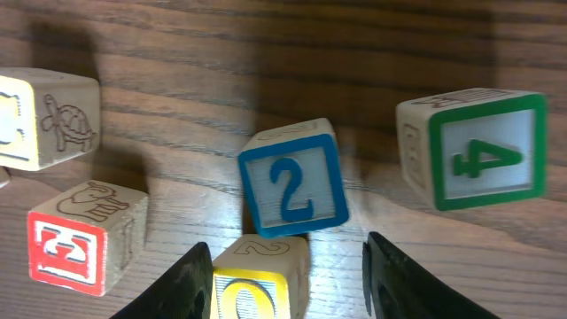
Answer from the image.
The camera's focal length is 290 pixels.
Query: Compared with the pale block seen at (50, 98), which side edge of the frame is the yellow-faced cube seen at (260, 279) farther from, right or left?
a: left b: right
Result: a
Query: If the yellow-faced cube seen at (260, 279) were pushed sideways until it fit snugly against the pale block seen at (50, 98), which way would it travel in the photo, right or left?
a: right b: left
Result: b
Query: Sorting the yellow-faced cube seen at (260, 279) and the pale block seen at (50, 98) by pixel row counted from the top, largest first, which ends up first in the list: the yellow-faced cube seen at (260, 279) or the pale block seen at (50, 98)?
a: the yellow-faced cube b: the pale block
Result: a
